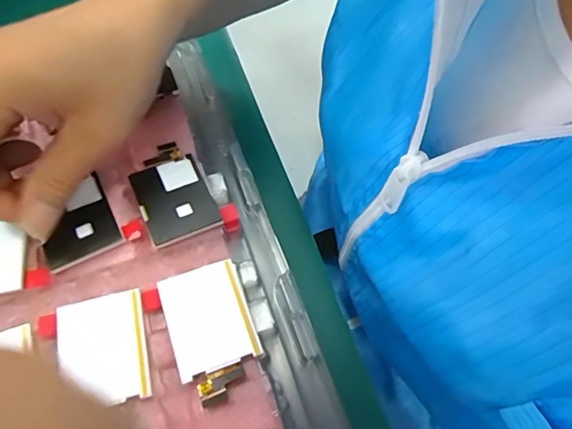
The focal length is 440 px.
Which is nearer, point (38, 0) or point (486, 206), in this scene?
point (486, 206)

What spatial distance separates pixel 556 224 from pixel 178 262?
159 mm

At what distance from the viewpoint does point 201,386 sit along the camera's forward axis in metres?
0.177

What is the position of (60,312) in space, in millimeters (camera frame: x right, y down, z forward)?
(-97, 42, 189)

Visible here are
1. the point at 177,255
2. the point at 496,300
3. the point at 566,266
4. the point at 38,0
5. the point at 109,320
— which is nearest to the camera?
the point at 566,266

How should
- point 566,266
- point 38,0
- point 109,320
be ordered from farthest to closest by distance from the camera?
point 38,0 > point 109,320 > point 566,266

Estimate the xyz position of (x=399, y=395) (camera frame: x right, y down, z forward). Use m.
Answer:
(0.069, 0.109, 0.264)

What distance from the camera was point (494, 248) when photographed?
163 millimetres

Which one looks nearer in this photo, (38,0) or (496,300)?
(496,300)

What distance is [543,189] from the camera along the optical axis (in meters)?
0.150

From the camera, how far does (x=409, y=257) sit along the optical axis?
7.71 inches

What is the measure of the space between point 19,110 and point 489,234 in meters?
0.191

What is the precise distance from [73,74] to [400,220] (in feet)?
0.498

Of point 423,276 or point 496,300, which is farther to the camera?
point 423,276

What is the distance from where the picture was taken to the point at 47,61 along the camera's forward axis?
0.178m

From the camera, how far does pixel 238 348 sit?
185mm

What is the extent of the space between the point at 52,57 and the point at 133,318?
0.372ft

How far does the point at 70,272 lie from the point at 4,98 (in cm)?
8.1

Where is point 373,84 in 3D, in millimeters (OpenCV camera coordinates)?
(45, -67, 228)

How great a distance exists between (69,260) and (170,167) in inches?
2.69

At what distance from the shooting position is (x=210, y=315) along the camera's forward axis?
0.635ft

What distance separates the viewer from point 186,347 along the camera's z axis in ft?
0.609

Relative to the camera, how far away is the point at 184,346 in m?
0.186
